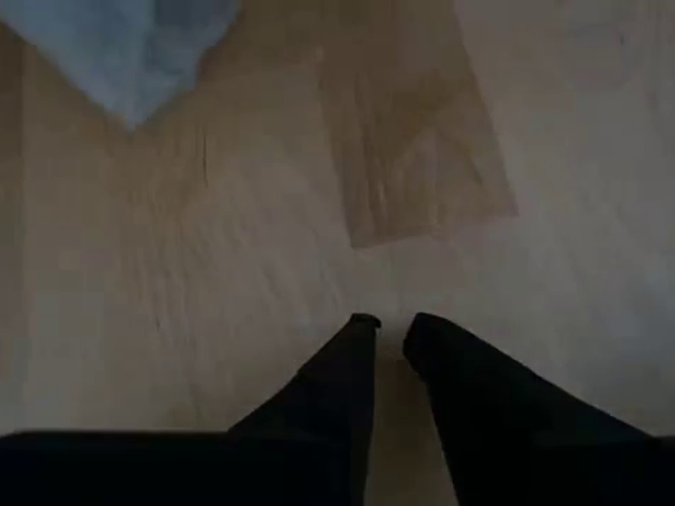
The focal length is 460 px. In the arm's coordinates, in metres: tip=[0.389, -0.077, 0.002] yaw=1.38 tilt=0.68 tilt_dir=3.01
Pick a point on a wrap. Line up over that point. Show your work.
Wrap: pixel (142, 44)
Where the gripper would land: (397, 336)
Gap right in the picture ≈ -0.069 m
Gap up in the picture ≈ 0.079 m
Picture right, in the arm's axes = (cos(yaw), sin(yaw)) = (cos(1.38), sin(1.38)) = (0.190, 0.982)
Picture up, in the arm's axes = (-sin(yaw), cos(yaw)) = (-0.982, 0.190)
Move = gap right × picture right + gap up × picture up = -0.069 × (0.190, 0.982) + 0.079 × (-0.982, 0.190) = (-0.091, -0.053) m
Target = tip + move = (0.389, -0.077) + (-0.091, -0.053) = (0.298, -0.130) m
Distance to move = √((-0.091)² + (-0.053)²) = 0.105 m
Lined up to begin with (within 0.02 m)? 0.105 ≥ 0.02, so no
